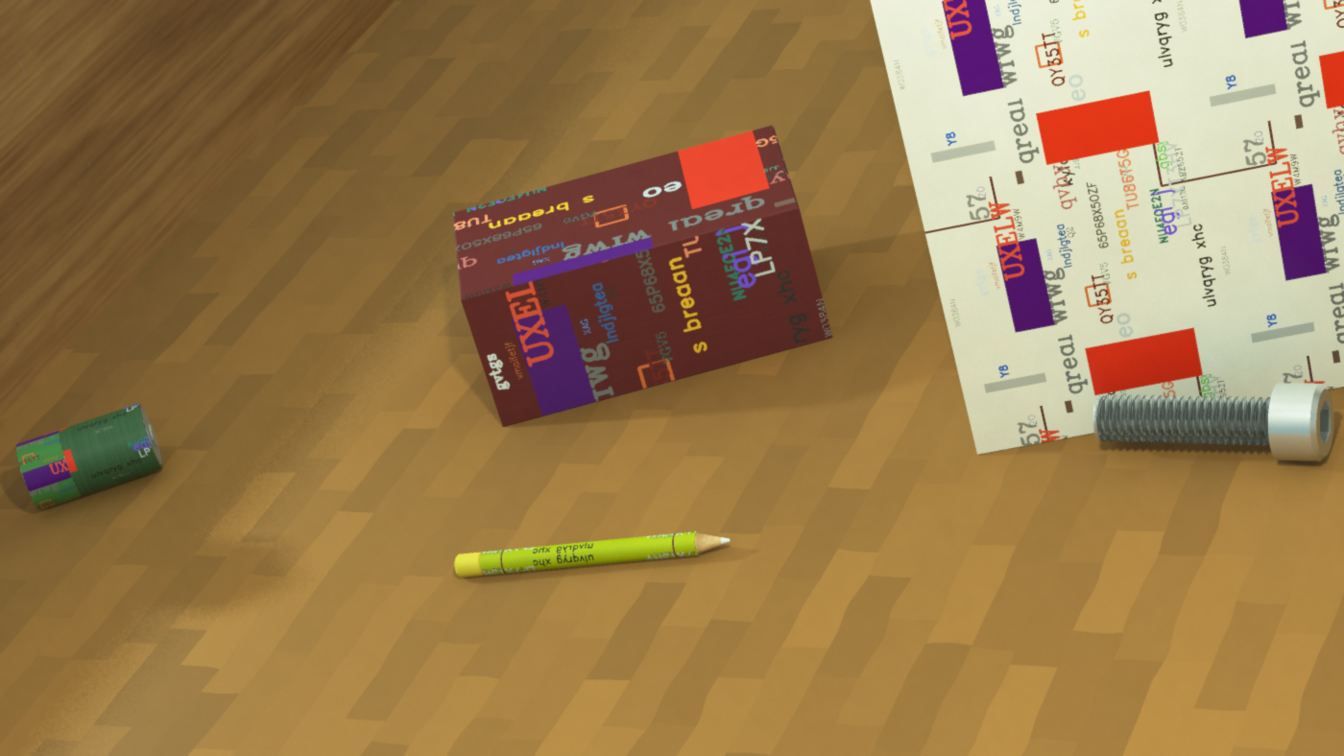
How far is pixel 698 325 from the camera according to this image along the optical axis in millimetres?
1370

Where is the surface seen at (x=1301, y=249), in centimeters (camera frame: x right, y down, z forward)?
(25.2, -5.1, 121.2)

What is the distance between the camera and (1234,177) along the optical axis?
1.196m

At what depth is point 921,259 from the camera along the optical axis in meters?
1.421

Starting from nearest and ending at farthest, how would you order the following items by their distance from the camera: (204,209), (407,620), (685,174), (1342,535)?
(1342,535) → (407,620) → (685,174) → (204,209)

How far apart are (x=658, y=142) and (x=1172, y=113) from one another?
46.0cm

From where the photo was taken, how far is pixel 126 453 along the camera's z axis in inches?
55.54

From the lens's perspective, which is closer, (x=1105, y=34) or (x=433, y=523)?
(x=1105, y=34)

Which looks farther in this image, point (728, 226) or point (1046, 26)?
point (728, 226)

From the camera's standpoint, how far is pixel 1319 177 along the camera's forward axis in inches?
47.04

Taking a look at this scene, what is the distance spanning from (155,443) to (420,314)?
154mm

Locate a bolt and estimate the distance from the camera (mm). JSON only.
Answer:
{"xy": [1225, 420], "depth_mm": 1211}

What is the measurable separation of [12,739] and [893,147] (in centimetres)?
53.6

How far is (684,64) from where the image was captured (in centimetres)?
166.7

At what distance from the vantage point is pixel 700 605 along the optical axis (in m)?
1.228

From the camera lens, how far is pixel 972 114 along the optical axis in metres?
1.186

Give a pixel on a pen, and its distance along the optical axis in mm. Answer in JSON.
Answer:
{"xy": [586, 554], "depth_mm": 1267}

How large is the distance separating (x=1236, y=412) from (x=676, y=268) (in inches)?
10.77

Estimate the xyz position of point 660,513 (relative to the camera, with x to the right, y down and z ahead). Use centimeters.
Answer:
(-0.5, 5.8, 129.3)
